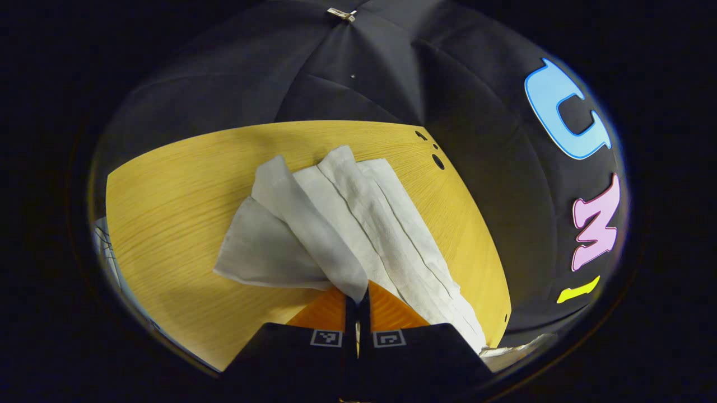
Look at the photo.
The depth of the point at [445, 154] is 22 in.
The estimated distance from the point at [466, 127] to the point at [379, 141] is 14 in.
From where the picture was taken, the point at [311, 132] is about 8 in away.
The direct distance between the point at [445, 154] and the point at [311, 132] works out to 20 in.
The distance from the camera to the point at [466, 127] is 17 in.
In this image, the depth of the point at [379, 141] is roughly 12 in.
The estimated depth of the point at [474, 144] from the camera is 17 in.
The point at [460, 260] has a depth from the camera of 12 in.
